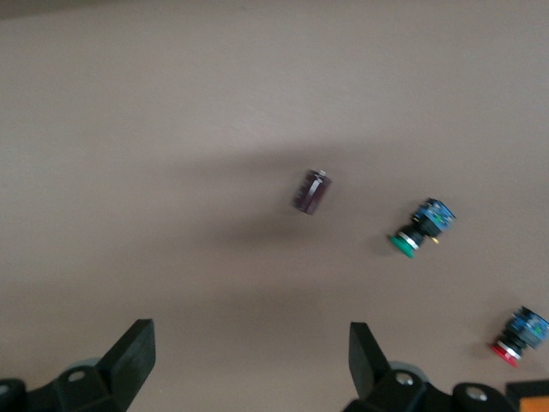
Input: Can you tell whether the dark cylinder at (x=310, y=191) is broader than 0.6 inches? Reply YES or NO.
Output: YES
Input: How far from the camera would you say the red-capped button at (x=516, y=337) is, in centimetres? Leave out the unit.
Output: 46.3
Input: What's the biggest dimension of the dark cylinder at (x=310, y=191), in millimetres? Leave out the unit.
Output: 57
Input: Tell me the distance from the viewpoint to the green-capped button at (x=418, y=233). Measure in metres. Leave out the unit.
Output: 0.427
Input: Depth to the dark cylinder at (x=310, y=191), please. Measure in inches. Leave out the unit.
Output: 16.3
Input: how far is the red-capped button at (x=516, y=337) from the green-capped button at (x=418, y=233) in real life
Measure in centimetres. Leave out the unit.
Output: 22.0
